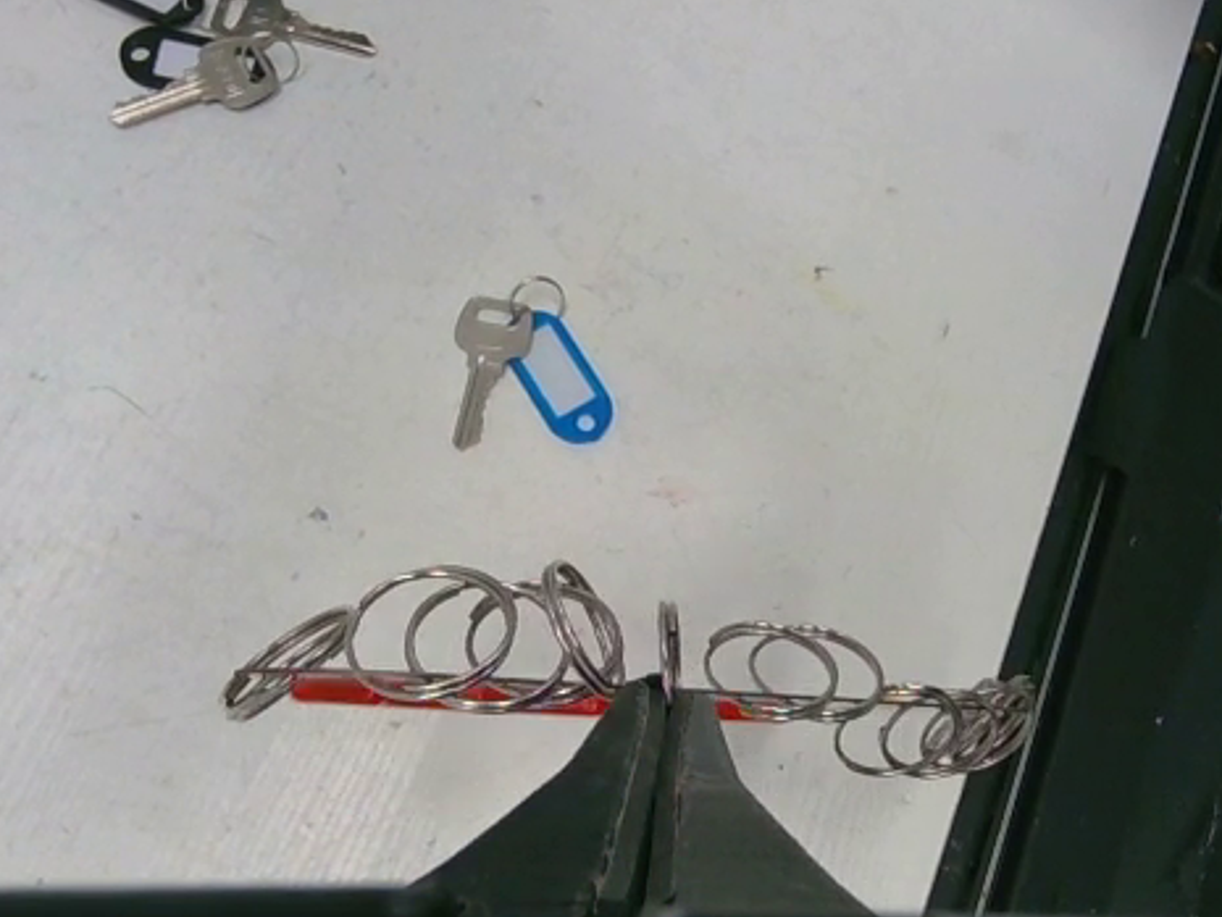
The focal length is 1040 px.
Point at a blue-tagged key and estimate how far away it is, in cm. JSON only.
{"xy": [571, 400], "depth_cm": 33.7}
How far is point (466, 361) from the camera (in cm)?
33.5
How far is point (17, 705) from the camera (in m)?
0.289
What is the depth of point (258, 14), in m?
0.347
